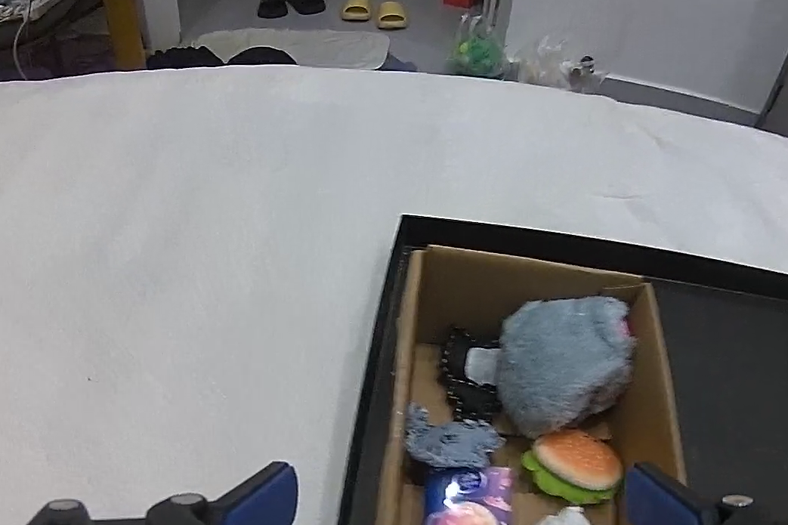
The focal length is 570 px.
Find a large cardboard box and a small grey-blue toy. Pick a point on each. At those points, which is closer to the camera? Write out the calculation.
Large cardboard box: pixel (471, 290), depth ≈ 33.6 cm
Small grey-blue toy: pixel (563, 351), depth ≈ 30.1 cm
Depths: 30.1 < 33.6
Answer: small grey-blue toy
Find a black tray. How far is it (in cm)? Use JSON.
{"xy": [764, 392], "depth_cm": 39.0}
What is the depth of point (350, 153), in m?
0.52
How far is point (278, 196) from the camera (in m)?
0.47
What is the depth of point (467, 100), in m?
0.61
